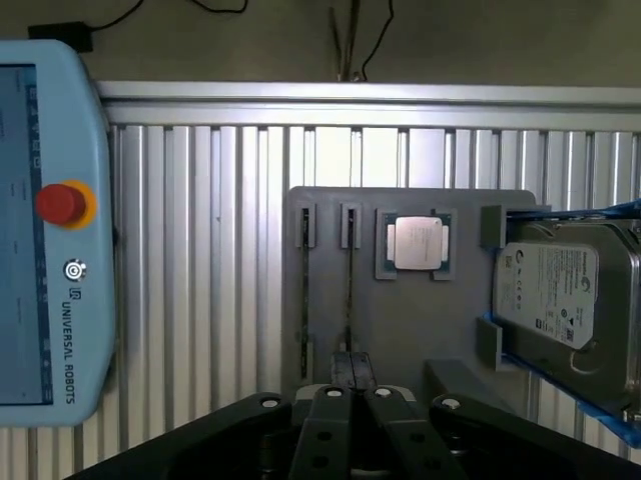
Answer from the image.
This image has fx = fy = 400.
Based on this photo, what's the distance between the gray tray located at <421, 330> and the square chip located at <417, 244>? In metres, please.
0.074 metres
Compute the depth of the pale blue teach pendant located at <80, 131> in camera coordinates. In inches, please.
11.5 inches
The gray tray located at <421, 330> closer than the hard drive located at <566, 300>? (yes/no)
No
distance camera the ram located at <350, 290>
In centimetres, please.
32.7 centimetres
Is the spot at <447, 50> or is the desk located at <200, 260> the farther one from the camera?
The spot at <447, 50>
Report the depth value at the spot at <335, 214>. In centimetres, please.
32.9 centimetres
